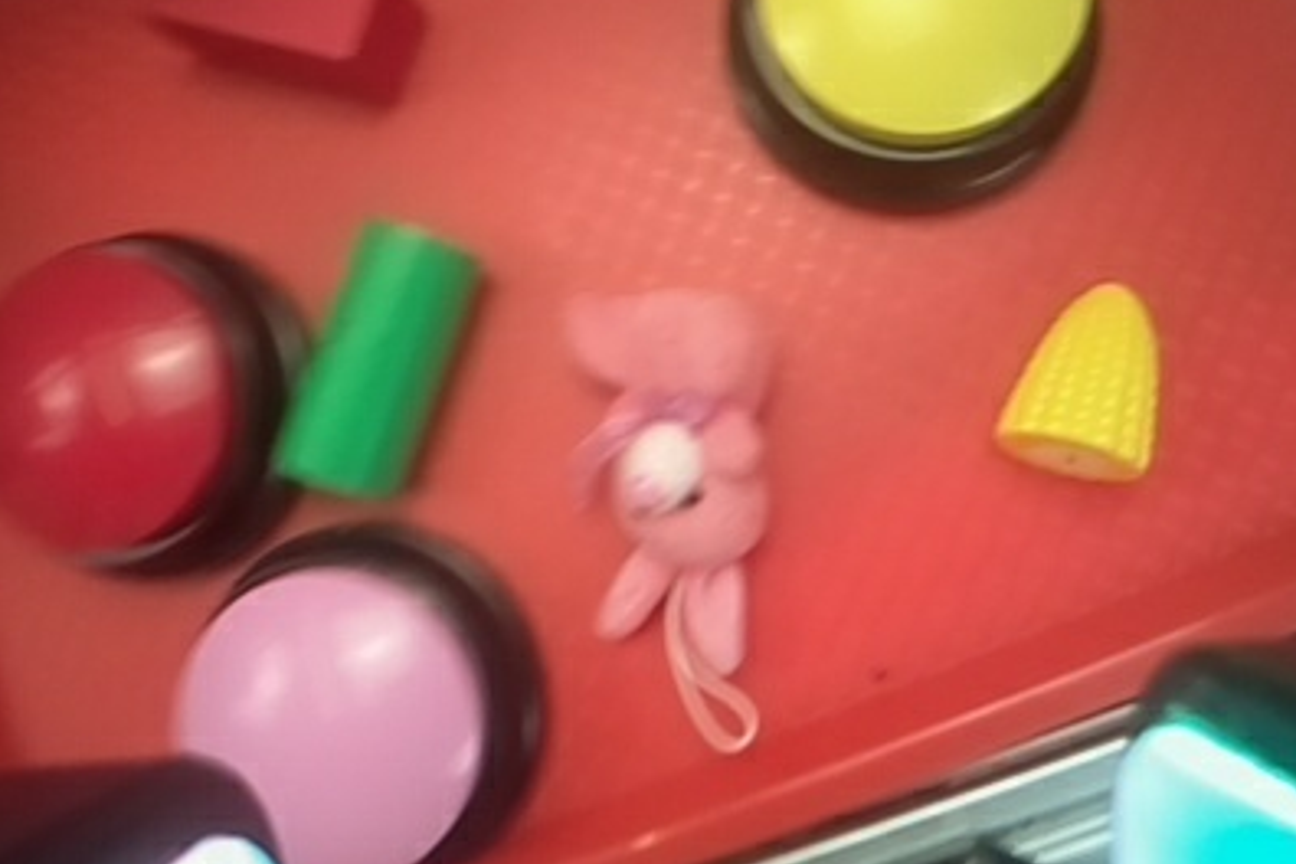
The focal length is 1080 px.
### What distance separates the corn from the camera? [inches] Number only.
8.7

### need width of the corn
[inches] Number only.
1.1

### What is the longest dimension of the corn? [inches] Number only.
1.7

